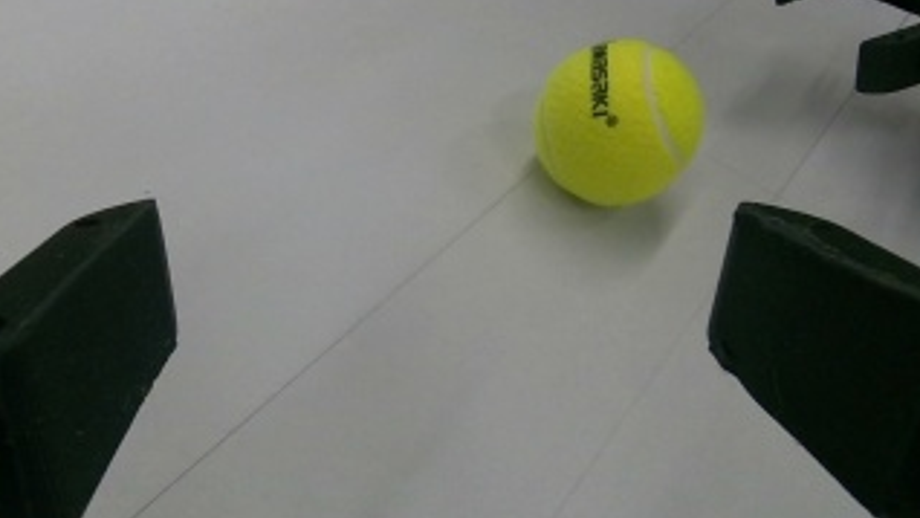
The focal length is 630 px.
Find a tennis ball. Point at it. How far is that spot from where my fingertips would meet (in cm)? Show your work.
Where the fingertips would meet: at (429, 259), depth ≈ 10.8 cm
Tennis ball: at (620, 105), depth ≈ 23.1 cm
Ahead = object depth − fingertip depth = 23.1 − 10.8 = 12.3 cm
Right of the fingertips ≈ 7.6 cm
Down from the fingertips ≈ -6.2 cm
Distance = √(ahead² + right² + down²) = √(12.3² + 7.6² + (-6.2)²) = 15.7 cm
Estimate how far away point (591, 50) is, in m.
0.25
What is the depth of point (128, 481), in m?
0.18
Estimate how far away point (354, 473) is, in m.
0.19
